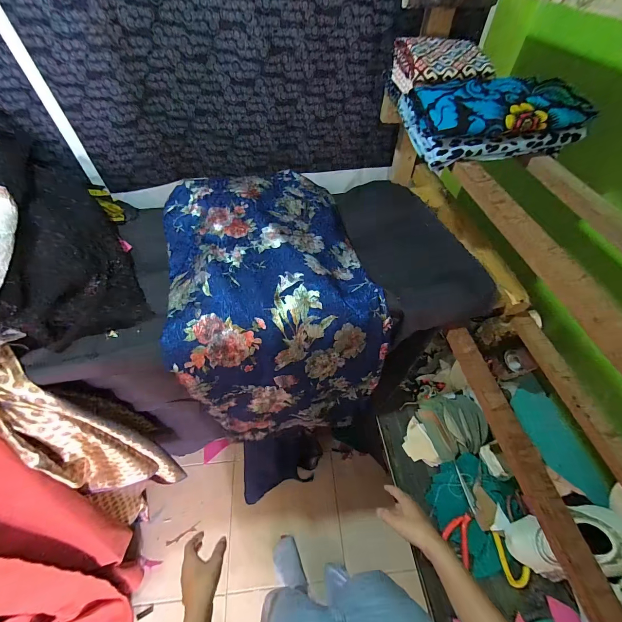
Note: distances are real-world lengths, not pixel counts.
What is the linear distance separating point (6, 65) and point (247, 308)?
2.484 feet

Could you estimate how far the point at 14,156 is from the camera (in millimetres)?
643

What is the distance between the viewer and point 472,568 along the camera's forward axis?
541 mm

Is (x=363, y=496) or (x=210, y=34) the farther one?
(x=363, y=496)

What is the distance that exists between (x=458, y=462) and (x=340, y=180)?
854mm

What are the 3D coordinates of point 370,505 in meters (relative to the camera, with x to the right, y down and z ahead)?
(0.218, 0.717, 1.095)

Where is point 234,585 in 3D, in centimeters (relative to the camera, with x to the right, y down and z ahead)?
(-25.3, 90.8, 98.1)

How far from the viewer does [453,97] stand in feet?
1.693

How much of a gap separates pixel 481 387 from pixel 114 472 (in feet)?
2.786

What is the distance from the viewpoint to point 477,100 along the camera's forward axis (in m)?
0.506

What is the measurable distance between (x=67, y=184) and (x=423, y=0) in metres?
0.846

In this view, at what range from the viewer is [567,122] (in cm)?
49.8

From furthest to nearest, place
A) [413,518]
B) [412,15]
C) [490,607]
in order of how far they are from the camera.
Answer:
[412,15] > [413,518] > [490,607]

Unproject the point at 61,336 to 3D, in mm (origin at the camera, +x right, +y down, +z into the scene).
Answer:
(-437, 45, 521)

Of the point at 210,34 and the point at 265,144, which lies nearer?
the point at 210,34

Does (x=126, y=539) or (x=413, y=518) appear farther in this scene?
(x=126, y=539)

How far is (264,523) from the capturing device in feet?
3.553

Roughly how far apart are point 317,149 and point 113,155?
22.26 inches

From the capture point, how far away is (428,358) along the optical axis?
80.4 cm

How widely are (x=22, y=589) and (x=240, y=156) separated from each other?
1.318 meters

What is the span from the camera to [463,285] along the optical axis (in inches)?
23.49

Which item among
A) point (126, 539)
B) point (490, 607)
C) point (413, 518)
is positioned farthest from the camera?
point (126, 539)

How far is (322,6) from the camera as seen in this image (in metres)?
0.658
